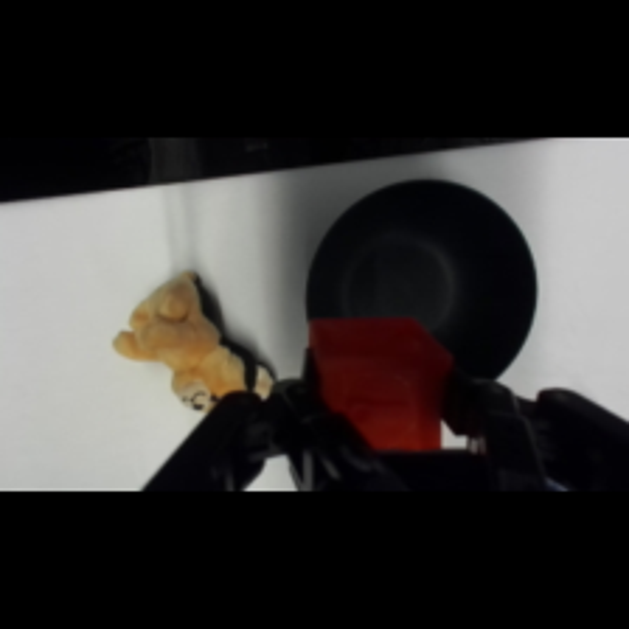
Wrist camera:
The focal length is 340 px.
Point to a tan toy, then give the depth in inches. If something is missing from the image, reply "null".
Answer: column 181, row 341, 10.4 inches
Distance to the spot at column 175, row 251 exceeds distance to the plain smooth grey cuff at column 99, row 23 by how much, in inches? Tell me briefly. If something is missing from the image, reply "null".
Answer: null
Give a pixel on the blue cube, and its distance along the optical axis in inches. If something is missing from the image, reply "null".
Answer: null
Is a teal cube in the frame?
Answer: No.
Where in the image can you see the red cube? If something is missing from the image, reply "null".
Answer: column 380, row 383
